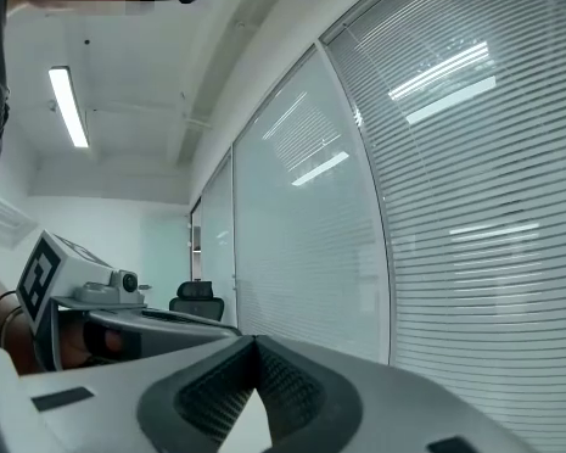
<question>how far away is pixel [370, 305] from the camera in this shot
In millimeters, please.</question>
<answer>The distance between the lens and pixel [370, 305] is 547 millimeters.</answer>
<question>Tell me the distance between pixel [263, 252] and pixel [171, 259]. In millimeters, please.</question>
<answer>Measured point to point, pixel [263, 252] and pixel [171, 259] are 2451 millimeters apart.</answer>
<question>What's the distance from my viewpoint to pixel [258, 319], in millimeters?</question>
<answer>The distance from the camera to pixel [258, 319] is 1040 millimeters.</answer>
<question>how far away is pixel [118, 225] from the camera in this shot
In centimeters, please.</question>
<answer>Pixel [118, 225] has a depth from the camera of 231.0 centimeters.</answer>
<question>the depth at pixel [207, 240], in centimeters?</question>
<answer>The distance from the camera to pixel [207, 240] is 199.8 centimeters.</answer>
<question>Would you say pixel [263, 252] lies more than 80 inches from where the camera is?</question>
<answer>No.</answer>
